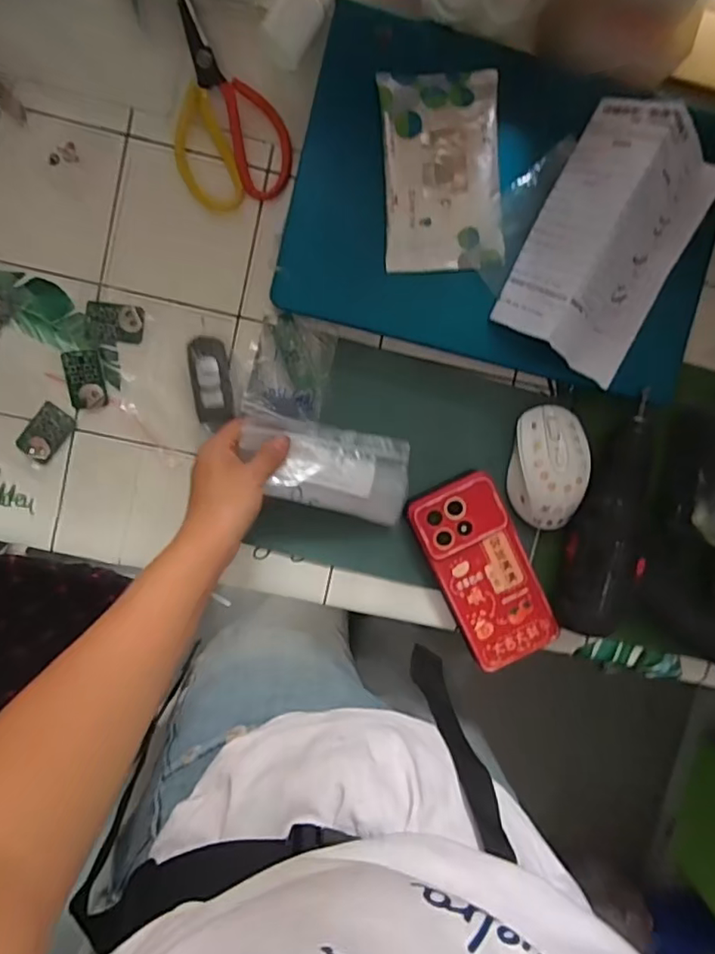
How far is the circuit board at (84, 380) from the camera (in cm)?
46.6
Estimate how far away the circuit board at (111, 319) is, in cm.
46.9
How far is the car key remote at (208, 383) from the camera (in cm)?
46.8
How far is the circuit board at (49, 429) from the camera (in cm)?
47.1
